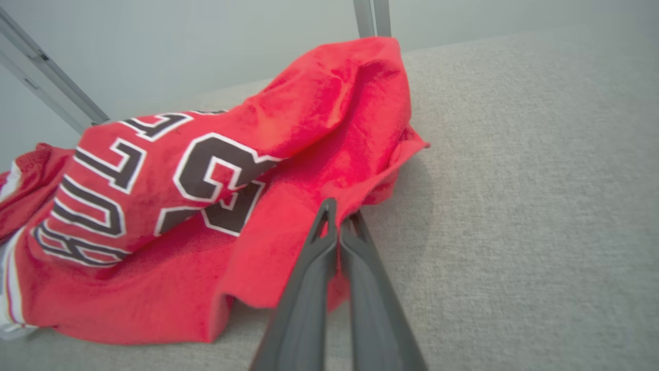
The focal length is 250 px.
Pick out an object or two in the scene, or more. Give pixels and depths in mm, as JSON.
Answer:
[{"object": "garment", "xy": [206, 196], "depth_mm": 153}]

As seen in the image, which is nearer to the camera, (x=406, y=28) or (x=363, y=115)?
(x=363, y=115)

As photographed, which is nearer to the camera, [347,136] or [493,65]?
[347,136]

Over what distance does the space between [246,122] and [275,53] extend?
588 mm

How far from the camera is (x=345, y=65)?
0.17m

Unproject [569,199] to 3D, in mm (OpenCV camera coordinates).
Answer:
(147, 10, 152)

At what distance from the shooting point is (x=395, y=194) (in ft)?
0.60

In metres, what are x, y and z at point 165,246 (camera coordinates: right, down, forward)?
(-0.115, 0.044, 0.175)

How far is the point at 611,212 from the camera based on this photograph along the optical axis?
5.56 inches

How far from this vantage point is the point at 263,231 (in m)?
0.15

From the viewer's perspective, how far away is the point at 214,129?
0.15 meters

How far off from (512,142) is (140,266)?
283 mm

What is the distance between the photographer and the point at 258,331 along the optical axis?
15.3 cm

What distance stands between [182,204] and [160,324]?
79 mm

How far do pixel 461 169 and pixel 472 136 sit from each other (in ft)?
0.12

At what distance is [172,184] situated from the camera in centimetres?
14.6

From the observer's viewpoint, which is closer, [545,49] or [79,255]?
[79,255]

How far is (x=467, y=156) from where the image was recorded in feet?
0.63
